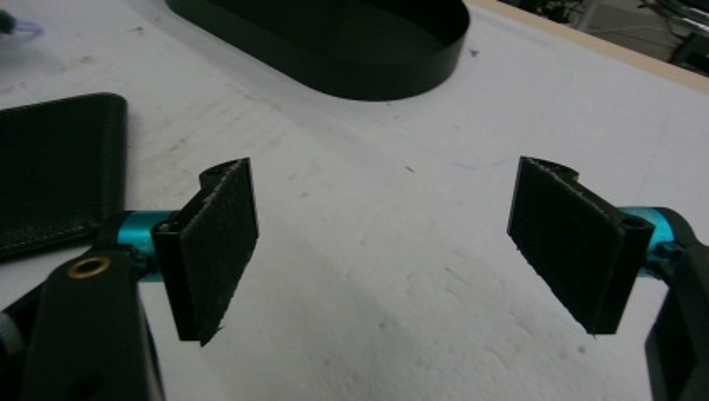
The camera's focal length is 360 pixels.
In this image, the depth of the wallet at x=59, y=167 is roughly 0.184 m.
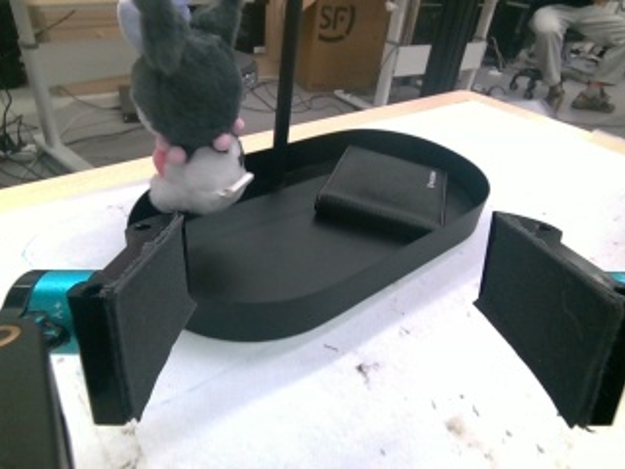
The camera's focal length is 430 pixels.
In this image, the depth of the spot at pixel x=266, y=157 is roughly 0.353 m.
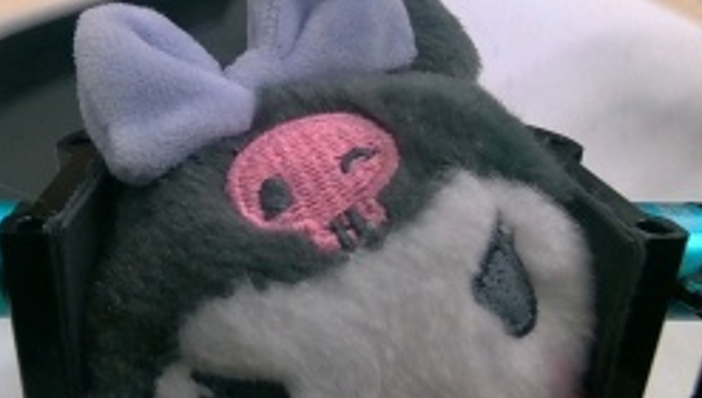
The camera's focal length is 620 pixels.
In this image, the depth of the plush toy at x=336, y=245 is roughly 0.077 m.
